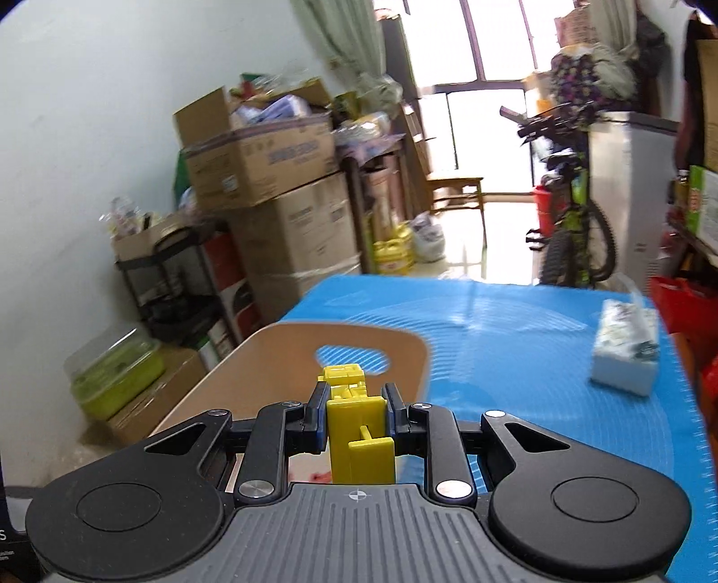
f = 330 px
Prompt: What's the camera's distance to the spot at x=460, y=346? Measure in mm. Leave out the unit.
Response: 448

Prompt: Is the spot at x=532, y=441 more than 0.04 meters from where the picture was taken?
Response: Yes

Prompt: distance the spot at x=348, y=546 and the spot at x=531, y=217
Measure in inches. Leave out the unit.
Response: 105.6

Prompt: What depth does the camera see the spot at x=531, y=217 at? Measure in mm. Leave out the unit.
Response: 2243

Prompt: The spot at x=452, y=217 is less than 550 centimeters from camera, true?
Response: Yes

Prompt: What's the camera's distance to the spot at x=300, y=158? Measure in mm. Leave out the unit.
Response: 973

